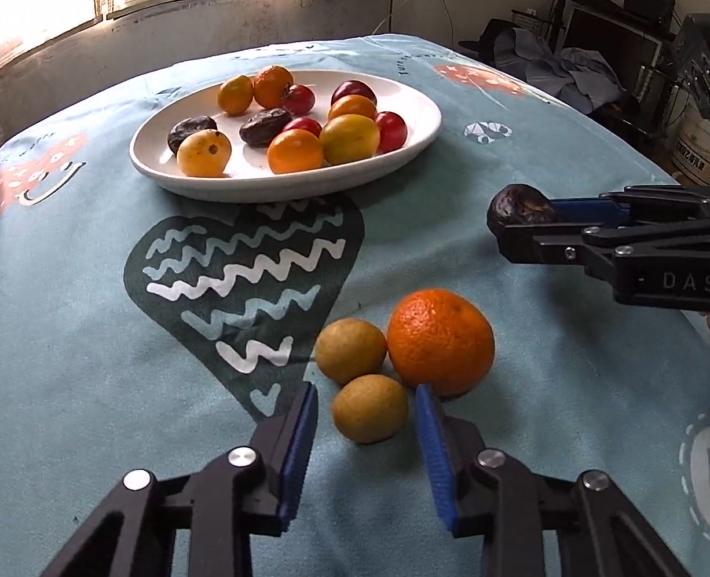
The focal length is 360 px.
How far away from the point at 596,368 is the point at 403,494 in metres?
0.116

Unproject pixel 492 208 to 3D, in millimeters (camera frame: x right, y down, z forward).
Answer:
(70, -41, 169)

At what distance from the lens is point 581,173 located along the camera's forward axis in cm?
26.5

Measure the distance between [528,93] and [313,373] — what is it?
480 mm

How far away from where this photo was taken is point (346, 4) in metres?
0.887

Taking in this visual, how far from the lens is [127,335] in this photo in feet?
0.487

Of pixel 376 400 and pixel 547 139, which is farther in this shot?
pixel 547 139

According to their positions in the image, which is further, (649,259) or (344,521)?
(344,521)

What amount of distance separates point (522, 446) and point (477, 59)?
134.4 centimetres

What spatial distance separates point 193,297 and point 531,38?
1.330 meters

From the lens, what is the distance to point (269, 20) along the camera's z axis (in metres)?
0.843

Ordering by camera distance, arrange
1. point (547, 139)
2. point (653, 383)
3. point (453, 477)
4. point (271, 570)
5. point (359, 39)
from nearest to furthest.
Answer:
1. point (453, 477)
2. point (271, 570)
3. point (653, 383)
4. point (547, 139)
5. point (359, 39)

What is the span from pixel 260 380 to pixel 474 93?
1.308 ft

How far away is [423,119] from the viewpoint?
0.267m

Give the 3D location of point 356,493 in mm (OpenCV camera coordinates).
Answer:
(0, 74, 114)

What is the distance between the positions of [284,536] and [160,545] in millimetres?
59

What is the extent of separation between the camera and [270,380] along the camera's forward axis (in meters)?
0.144

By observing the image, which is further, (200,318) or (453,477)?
(200,318)

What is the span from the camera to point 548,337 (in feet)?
0.526

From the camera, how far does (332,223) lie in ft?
0.684

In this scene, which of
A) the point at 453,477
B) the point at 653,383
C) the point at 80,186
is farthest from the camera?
the point at 80,186

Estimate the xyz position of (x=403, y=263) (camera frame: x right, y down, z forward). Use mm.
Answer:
(25, -13, 185)

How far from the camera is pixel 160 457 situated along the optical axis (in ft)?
0.378
